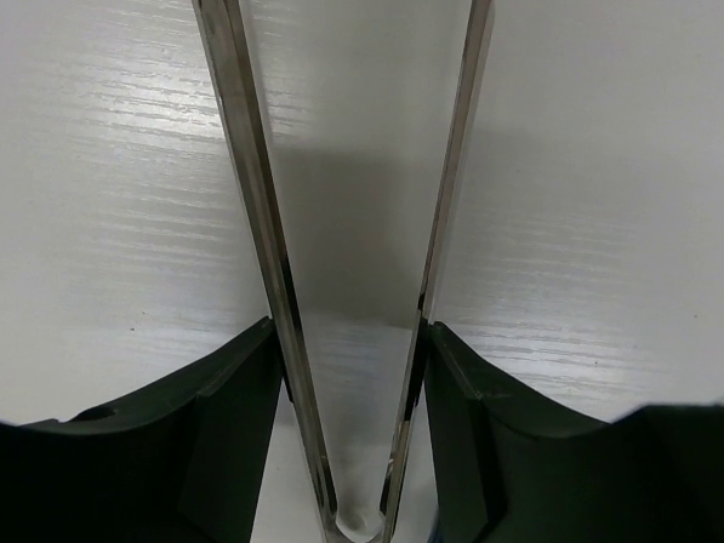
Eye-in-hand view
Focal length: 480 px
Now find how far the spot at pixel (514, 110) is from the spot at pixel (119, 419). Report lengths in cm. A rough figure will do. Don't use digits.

Twelve centimetres

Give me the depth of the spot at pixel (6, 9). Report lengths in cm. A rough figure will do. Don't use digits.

Eleven centimetres

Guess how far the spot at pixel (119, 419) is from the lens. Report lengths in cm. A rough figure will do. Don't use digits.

Seven centimetres

